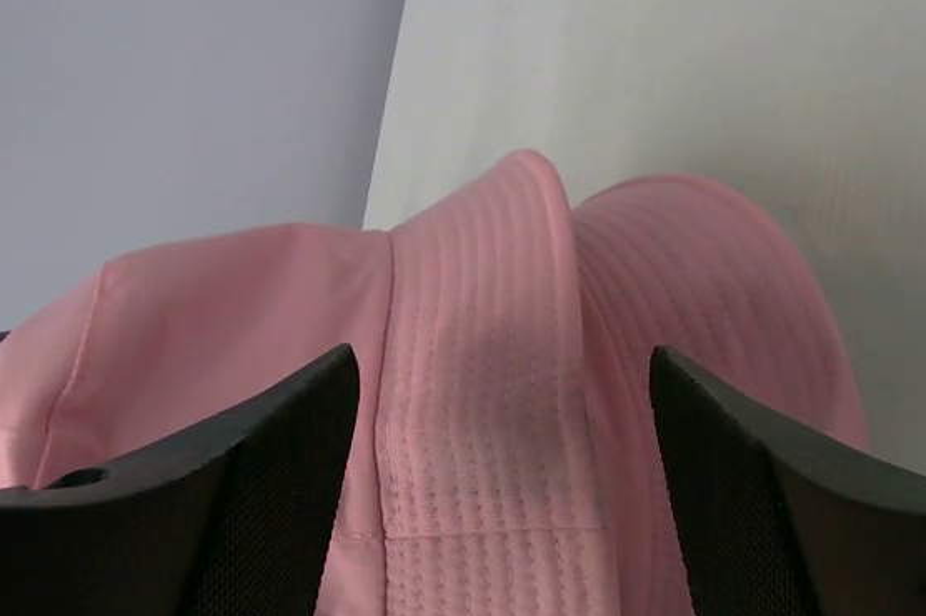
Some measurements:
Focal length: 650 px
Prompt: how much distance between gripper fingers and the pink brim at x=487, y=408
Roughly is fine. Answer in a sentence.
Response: Measured at the fingertips, my distance to the pink brim at x=487, y=408 is 0.02 meters.

